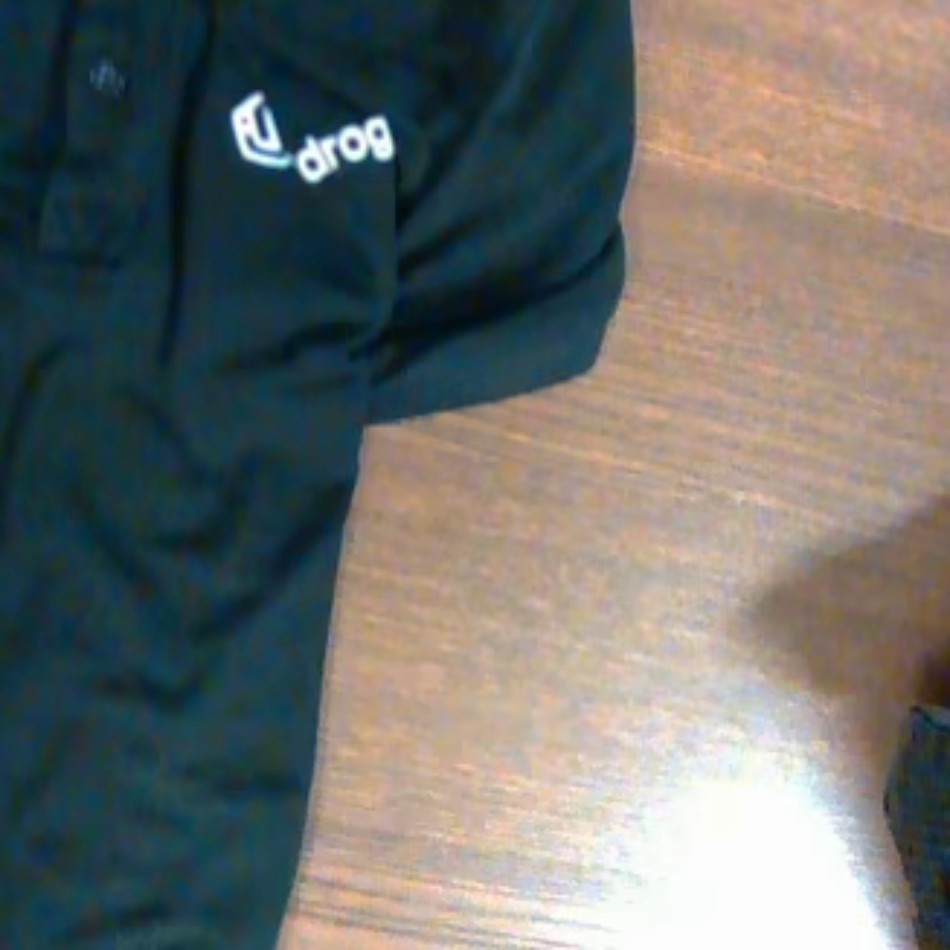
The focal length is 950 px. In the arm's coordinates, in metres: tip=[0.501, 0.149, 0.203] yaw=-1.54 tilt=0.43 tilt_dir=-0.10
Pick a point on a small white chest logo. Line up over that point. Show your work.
Small white chest logo: at (358, 140)
Going straight down, the gripper lands at: (396, 513)
Error right in the image: about -0.013 m
Error up in the image: about 0.113 m
Image right, in the arm's axes = (cos(yaw), sin(yaw)) = (cos(-1.54), sin(-1.54)) = (0.031, -1.000)
Image up, in the arm's axes = (-sin(yaw), cos(yaw)) = (1.000, 0.031)
Move = error right * image right + error up * image up = -0.013 * (0.031, -1.000) + 0.113 * (1.000, 0.031) = (0.113, 0.017) m
New position = tip + move = (0.501, 0.149) + (0.113, 0.017) = (0.614, 0.166) m
Distance to move = sqrt(0.113^2 + 0.017^2) = 0.114 m
Lined up before moving (within 0.02 m)? 0.114 >= 0.02, so no
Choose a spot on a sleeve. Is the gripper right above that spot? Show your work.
Sleeve: at (518, 137)
Going straight down, the gripper lands at: (396, 513)
Error right in the image: about 0.035 m
Error up in the image: about 0.115 m
Image right, in the arm's axes = (cos(yaw), sin(yaw)) = (cos(-1.54), sin(-1.54)) = (0.031, -1.000)
Image up, in the arm's axes = (-sin(yaw), cos(yaw)) = (1.000, 0.031)
Move = error right * image right + error up * image up = 0.035 * (0.031, -1.000) + 0.115 * (1.000, 0.031) = (0.116, -0.031) m
New position = tip + move = (0.501, 0.149) + (0.116, -0.031) = (0.617, 0.118) m
Distance to move = sqrt(0.116^2 + (-0.031)^2) = 0.120 m
Lined up (within 0.02 m)? 0.120 >= 0.02, so no
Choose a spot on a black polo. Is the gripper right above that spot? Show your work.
Black polo: at (42, 204)
Going straight down, the gripper lands at: (396, 513)
Error right in the image: about -0.106 m
Error up in the image: about 0.093 m
Image right, in the arm's axes = (cos(yaw), sin(yaw)) = (cos(-1.54), sin(-1.54)) = (0.031, -1.000)
Image up, in the arm's axes = (-sin(yaw), cos(yaw)) = (1.000, 0.031)
Move = error right * image right + error up * image up = -0.106 * (0.031, -1.000) + 0.093 * (1.000, 0.031) = (0.090, 0.109) m
New position = tip + move = (0.501, 0.149) + (0.090, 0.109) = (0.591, 0.258) m
Distance to move = sqrt(0.090^2 + 0.109^2) = 0.141 m
Lined up (within 0.02 m)? 0.141 >= 0.02, so no
